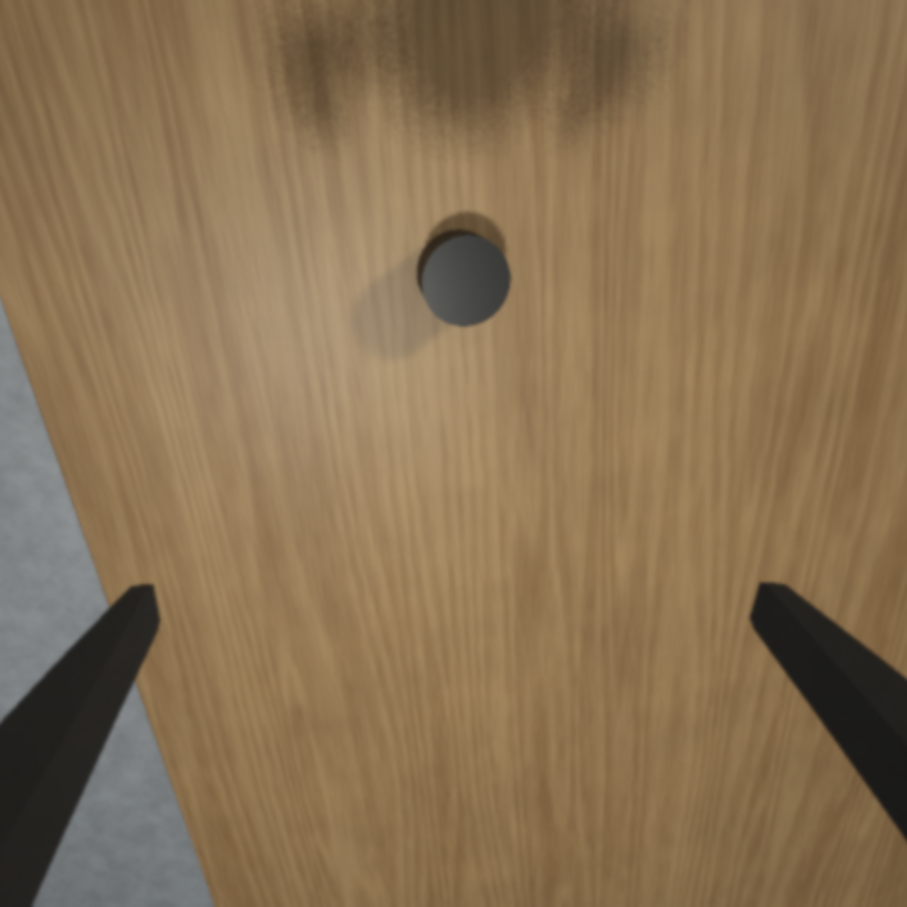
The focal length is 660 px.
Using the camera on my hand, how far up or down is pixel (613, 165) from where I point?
up: 2.1 inches
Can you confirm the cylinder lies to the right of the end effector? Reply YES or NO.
YES
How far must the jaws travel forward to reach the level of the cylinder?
9.8 inches
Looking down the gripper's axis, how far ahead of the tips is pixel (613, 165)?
11.4 inches
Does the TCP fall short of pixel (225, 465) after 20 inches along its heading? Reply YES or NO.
NO
